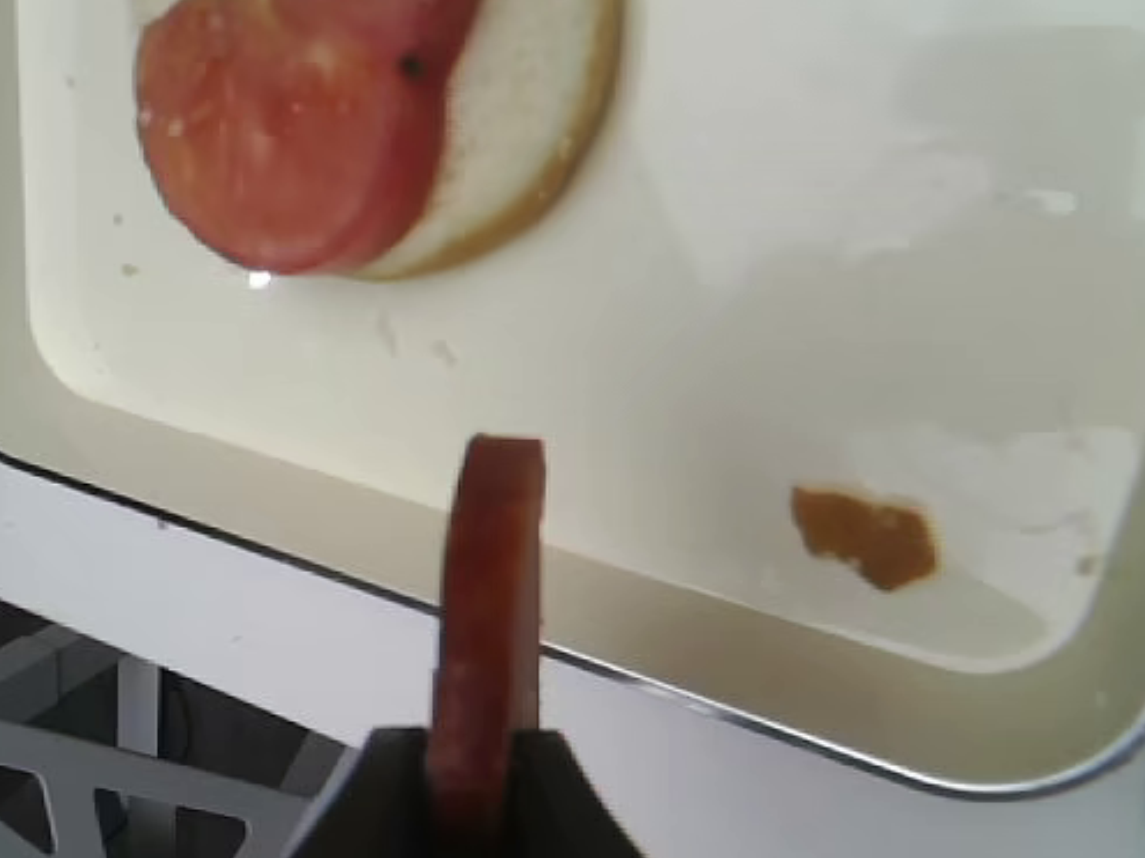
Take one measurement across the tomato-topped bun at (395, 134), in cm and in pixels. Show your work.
True span ≈ 8.5 cm
Edge pixels: (139, 134), (595, 134)
Span in the image = 595 − 139 = 456 px
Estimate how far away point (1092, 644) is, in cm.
18.8
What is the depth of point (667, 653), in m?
0.21
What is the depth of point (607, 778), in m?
0.24
